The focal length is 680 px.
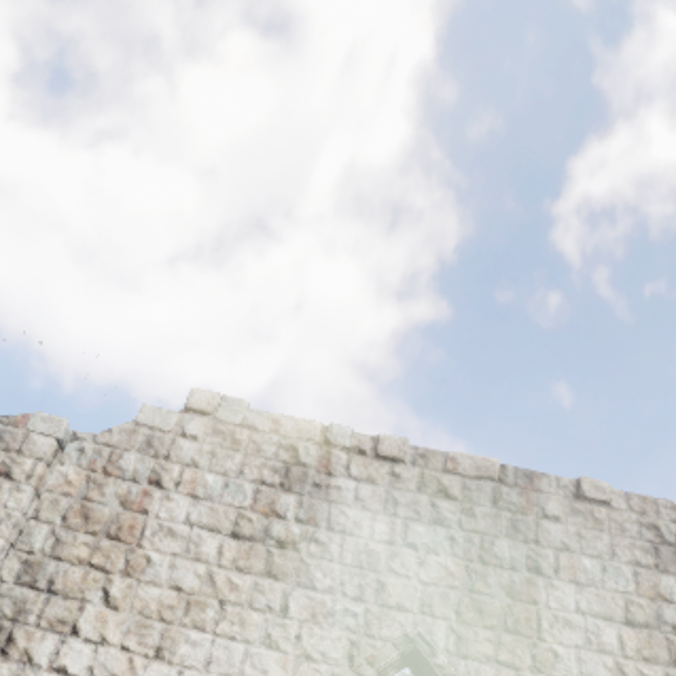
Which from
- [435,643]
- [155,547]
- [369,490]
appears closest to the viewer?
[435,643]

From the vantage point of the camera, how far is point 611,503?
9.00 m

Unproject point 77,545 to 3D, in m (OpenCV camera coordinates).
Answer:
(-3.18, 2.58, 7.91)

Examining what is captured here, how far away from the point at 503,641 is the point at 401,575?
1435 millimetres

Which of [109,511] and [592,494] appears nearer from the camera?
[109,511]

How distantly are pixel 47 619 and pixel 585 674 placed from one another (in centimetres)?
628

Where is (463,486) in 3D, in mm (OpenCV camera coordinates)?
(1695, 2077, 8962)

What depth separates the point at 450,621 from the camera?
7.64m

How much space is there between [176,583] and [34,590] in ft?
5.34

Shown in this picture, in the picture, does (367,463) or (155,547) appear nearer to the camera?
(155,547)

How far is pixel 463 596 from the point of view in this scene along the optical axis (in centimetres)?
786

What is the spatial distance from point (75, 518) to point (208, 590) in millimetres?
1937

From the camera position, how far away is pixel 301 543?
26.9 feet

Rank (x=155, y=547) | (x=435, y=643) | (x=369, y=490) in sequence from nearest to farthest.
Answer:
(x=435, y=643) → (x=155, y=547) → (x=369, y=490)

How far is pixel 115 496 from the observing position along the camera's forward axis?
27.6 ft

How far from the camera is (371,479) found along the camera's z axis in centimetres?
895

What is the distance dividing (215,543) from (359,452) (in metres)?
2.35

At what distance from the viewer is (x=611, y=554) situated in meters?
8.41

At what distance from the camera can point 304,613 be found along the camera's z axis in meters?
7.60

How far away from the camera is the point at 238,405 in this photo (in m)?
9.60

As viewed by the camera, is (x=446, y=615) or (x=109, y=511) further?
(x=109, y=511)

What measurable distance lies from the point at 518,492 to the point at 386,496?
5.91 feet

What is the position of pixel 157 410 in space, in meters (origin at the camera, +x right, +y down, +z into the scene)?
(-2.50, 1.09, 9.36)
